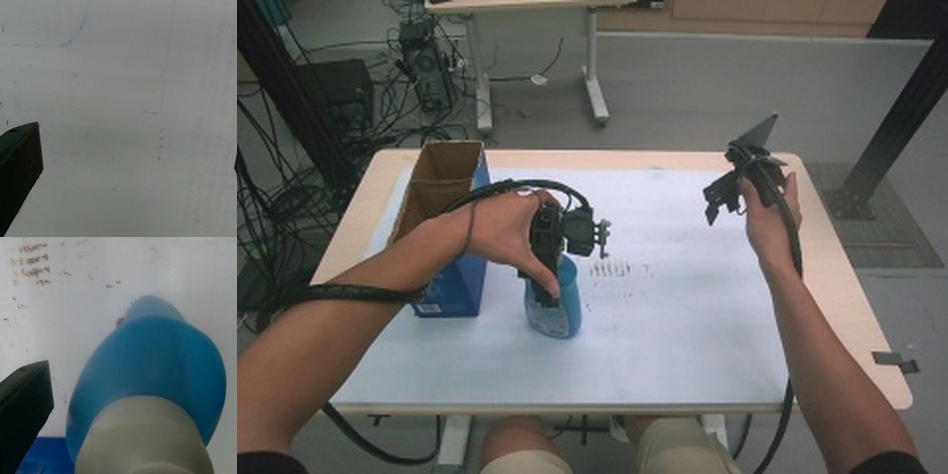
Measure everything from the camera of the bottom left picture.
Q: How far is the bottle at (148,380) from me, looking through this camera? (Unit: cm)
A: 5.7 centimeters
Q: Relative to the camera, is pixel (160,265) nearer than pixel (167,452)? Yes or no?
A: no
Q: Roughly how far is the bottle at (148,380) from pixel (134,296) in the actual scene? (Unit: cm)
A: 16.5 centimeters
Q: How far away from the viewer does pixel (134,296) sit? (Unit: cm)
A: 20.9 centimeters
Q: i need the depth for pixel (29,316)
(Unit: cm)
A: 22.6 centimeters
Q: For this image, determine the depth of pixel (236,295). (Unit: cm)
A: 19.9 centimeters
